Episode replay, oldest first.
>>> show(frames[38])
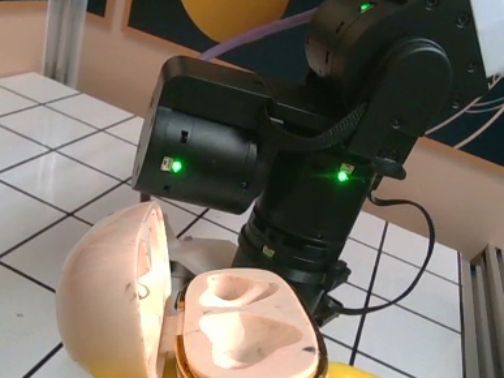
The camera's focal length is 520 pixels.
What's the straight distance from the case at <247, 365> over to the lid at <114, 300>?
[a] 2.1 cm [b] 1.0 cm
a
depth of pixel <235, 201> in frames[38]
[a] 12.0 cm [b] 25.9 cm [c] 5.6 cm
b
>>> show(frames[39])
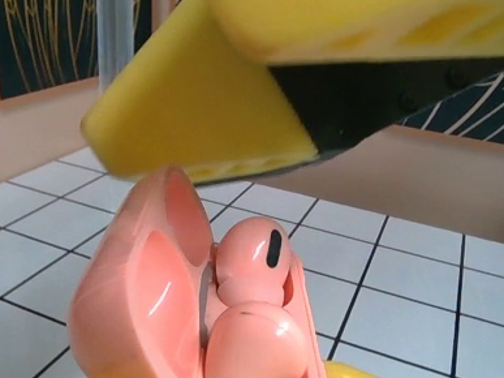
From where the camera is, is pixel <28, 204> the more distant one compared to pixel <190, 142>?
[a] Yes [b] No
a
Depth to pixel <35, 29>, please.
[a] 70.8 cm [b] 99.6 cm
a
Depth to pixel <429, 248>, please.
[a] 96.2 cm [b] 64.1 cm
b
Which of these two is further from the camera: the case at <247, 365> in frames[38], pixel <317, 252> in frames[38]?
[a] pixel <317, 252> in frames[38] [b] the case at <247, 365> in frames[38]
a
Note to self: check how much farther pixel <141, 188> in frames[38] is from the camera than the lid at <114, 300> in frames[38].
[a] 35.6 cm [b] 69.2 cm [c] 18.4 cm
c
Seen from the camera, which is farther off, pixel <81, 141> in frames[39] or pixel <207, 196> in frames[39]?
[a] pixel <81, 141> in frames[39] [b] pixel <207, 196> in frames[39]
a
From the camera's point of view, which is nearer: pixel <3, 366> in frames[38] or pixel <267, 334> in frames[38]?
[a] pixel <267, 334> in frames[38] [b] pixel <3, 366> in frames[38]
a
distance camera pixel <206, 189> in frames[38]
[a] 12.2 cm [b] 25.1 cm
b
